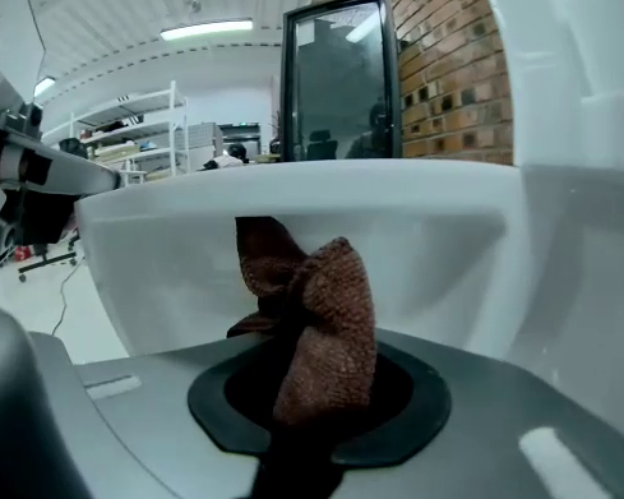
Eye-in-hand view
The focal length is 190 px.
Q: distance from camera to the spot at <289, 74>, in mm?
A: About 482 mm
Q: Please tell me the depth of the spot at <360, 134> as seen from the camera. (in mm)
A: About 494 mm
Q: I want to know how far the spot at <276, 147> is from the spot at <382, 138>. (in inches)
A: About 81.1 in
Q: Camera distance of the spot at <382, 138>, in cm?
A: About 47.2 cm
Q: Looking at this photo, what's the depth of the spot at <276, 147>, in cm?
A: About 217.8 cm
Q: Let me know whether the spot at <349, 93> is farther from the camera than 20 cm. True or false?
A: True
